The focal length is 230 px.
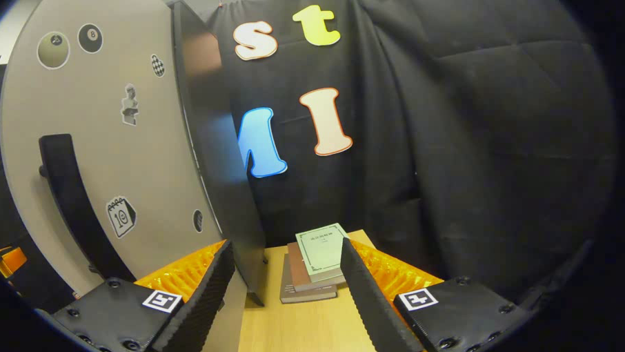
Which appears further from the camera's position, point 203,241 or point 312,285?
point 312,285

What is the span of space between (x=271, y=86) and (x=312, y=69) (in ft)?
0.309

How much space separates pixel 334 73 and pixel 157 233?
43.1cm

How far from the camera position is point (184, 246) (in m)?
0.137

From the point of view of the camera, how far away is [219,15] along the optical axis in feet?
1.094

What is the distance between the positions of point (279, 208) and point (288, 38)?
40.8 centimetres

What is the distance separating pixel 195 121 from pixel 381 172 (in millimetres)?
364

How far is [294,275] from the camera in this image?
0.292 m

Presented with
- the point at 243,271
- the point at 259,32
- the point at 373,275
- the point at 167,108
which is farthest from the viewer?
the point at 259,32

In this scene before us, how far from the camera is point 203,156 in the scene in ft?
0.589

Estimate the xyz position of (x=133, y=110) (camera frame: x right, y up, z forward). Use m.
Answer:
(-0.111, 0.044, 0.098)

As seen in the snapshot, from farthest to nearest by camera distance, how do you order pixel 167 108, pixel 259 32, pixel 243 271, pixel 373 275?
pixel 259 32 → pixel 243 271 → pixel 167 108 → pixel 373 275

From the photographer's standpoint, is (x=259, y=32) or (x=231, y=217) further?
(x=259, y=32)

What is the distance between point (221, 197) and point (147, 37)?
0.185 m

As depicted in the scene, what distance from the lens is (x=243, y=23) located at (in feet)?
1.150

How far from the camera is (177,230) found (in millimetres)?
133

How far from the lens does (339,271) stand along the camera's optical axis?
0.271 meters

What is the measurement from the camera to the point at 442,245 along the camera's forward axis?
34.2cm

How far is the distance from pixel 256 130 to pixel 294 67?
166mm

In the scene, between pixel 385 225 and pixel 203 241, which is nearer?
pixel 203 241

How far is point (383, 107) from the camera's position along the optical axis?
400mm

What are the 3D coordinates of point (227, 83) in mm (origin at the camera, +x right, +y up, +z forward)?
(-161, 199, 364)

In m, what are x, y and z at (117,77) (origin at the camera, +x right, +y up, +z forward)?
(-0.115, 0.064, 0.079)
